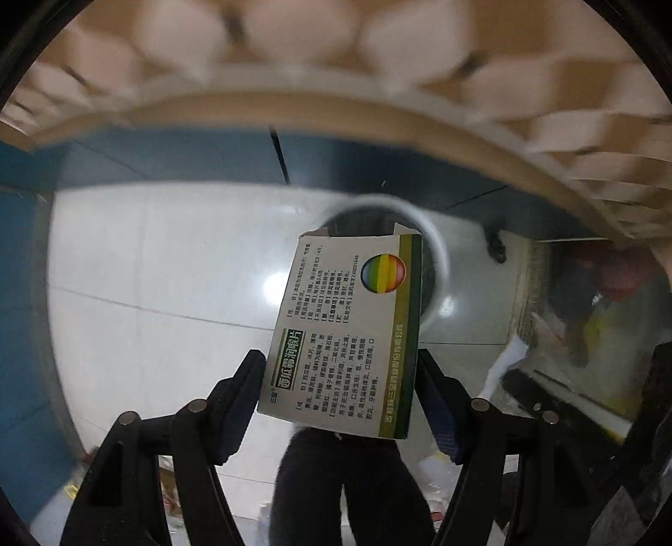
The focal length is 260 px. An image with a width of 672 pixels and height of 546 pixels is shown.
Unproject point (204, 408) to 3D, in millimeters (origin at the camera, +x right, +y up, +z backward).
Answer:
(-42, -43, -67)

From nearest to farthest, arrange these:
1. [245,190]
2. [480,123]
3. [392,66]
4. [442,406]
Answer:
[442,406]
[392,66]
[480,123]
[245,190]

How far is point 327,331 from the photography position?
0.381 feet

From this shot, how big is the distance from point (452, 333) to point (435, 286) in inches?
12.52

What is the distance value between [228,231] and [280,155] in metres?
0.307

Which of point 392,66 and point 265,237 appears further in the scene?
point 265,237

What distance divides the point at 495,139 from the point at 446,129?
0.040 meters

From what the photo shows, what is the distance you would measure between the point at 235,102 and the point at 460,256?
640mm

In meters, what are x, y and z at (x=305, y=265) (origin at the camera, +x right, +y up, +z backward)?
(-0.016, 0.004, -0.135)

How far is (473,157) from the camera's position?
0.614ft

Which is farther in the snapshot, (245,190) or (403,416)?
(245,190)

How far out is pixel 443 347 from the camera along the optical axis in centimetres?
65.5

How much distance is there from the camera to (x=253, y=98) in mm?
140

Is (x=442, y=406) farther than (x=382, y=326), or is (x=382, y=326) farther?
(x=382, y=326)

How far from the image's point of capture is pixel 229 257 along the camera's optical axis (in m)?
0.600

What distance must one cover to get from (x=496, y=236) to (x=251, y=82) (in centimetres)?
72.6

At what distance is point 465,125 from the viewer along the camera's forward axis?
0.148 metres

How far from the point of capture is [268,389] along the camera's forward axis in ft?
0.344

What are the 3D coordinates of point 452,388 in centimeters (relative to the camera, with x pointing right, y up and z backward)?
(4.2, -4.1, -8.0)

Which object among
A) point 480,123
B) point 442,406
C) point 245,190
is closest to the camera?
point 442,406

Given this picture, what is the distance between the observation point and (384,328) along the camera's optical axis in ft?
0.356

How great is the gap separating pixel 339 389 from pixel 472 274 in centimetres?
66.0

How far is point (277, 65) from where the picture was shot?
0.359 ft
